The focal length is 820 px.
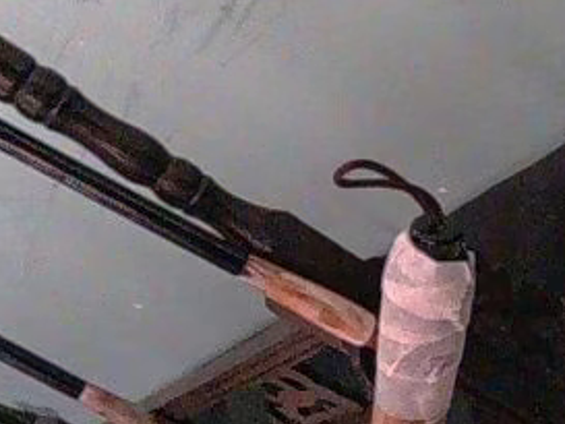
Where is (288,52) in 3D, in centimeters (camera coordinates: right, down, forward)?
(0.3, -7.7, 38.8)

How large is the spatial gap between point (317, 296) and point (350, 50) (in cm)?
19.1

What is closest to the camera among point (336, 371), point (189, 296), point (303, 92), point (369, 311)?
point (369, 311)

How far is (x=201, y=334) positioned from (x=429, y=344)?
1.709ft

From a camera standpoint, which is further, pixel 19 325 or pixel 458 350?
pixel 19 325

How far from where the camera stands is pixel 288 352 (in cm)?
26.1

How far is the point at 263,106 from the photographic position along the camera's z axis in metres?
0.42

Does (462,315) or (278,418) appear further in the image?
(278,418)

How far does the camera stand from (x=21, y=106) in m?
0.20

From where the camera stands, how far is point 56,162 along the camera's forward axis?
200 millimetres

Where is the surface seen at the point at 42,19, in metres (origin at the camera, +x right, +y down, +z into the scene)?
(-0.123, -0.099, 0.416)

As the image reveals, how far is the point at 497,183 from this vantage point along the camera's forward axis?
0.42 metres

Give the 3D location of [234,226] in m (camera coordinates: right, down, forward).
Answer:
(-0.012, 0.003, 0.211)

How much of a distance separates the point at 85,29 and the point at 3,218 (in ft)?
0.74

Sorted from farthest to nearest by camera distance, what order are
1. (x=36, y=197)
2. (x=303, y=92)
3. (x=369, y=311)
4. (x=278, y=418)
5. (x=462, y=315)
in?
(x=36, y=197), (x=303, y=92), (x=278, y=418), (x=369, y=311), (x=462, y=315)

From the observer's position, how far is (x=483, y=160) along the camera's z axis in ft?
1.34

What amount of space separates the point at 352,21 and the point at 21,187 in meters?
0.29

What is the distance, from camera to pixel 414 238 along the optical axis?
143 millimetres

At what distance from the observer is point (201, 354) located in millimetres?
684

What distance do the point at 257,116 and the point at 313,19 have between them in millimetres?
78

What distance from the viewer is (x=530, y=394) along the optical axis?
248mm

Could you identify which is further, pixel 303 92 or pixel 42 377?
pixel 303 92

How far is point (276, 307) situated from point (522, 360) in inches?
3.35
